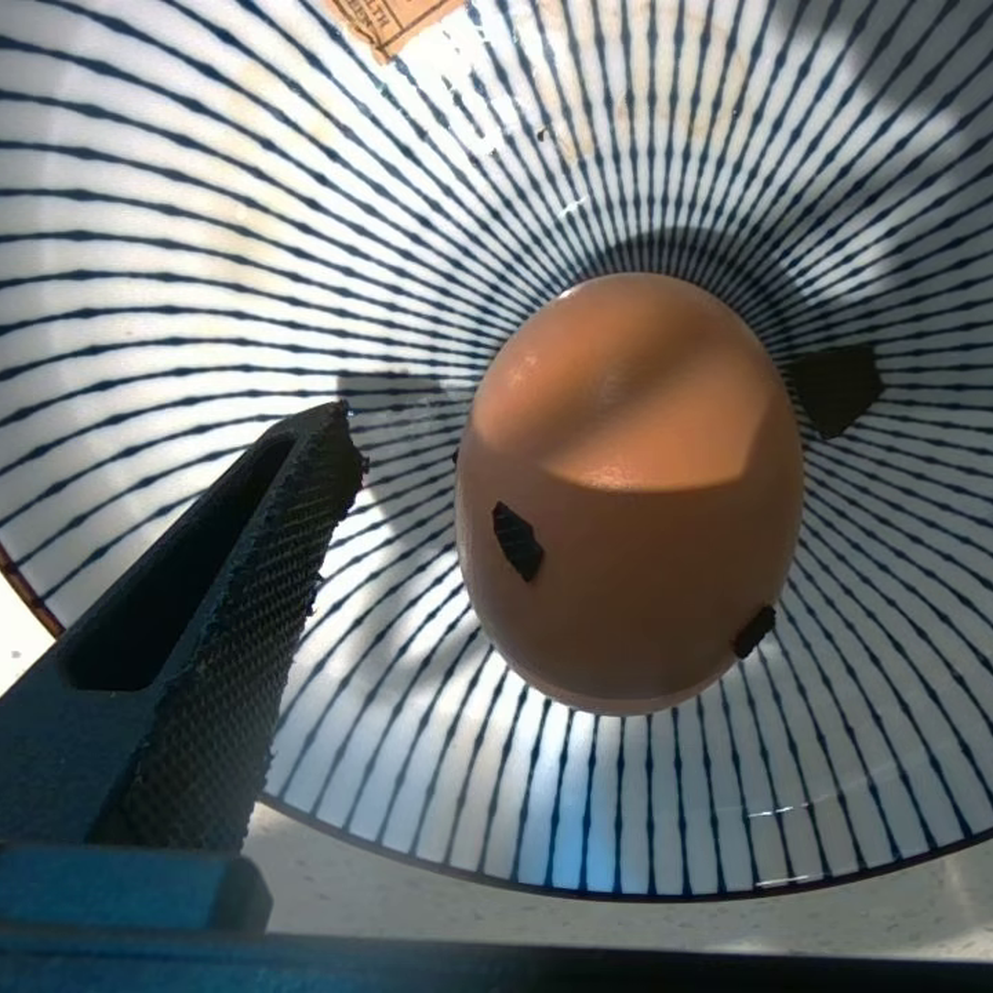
Operator: What's the grasp width for the tan egg?
(a) 2.6 inches (b) 4.2 inches (c) 1.6 inches
Robot: (c)
Operator: Estimate how far from the lens the tan egg is.
(a) 3.8 inches (b) 6.4 inches
Robot: (a)
